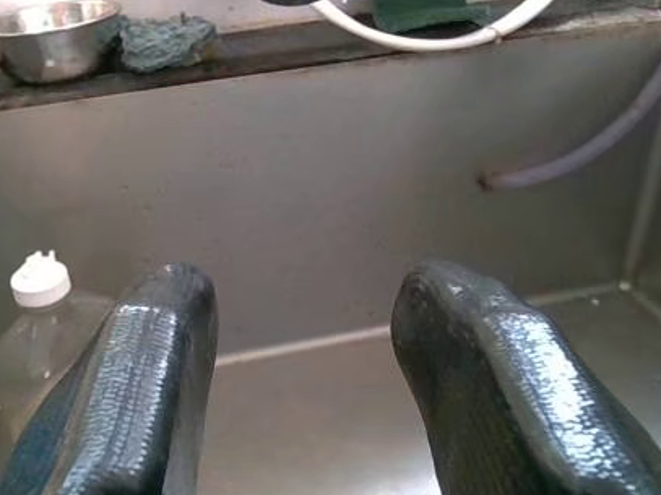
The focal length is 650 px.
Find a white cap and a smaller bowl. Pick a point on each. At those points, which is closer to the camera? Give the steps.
White cap: pixel (39, 284), depth ≈ 32.8 cm
Smaller bowl: pixel (57, 41), depth ≈ 36.5 cm
Compare the depths: 32.8 < 36.5
Closer to the camera: white cap
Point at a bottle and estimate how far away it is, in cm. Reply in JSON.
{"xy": [43, 344], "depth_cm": 33.5}
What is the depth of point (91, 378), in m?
0.065
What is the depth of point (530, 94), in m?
0.436
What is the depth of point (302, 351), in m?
0.509
